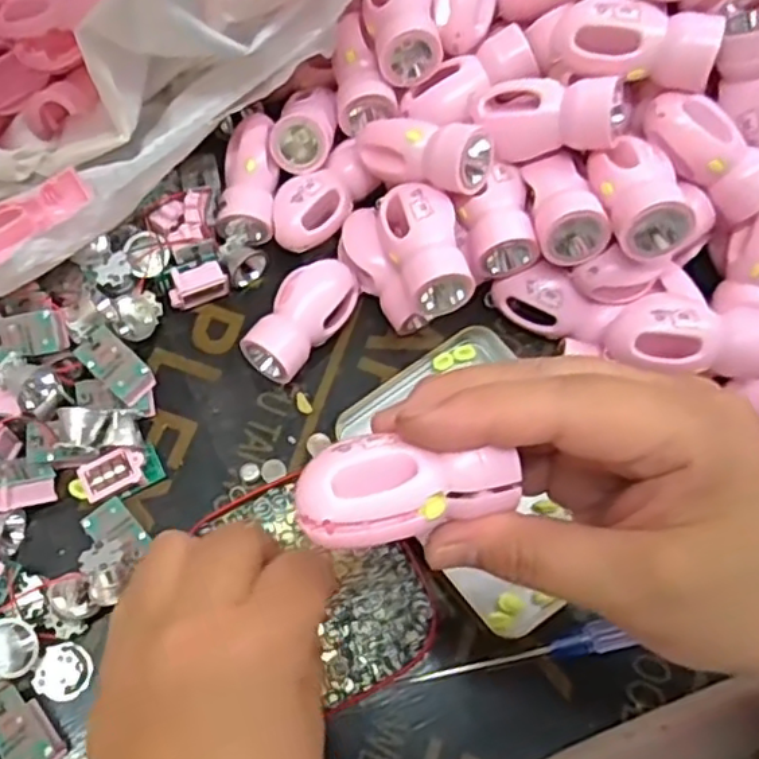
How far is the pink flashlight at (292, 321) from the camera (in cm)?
38.0
